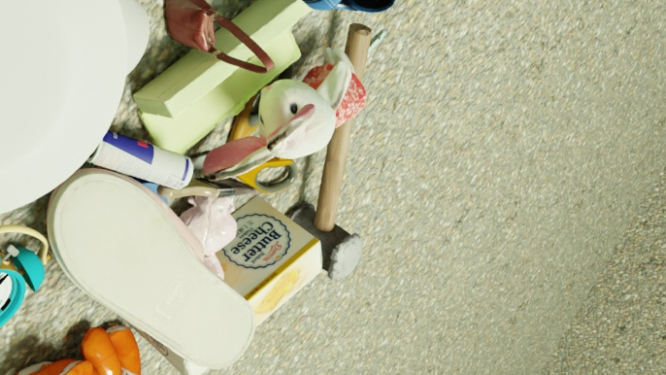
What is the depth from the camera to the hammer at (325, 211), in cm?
102.9
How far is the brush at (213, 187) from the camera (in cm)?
88.7
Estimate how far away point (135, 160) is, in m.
0.787
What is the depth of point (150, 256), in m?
0.827
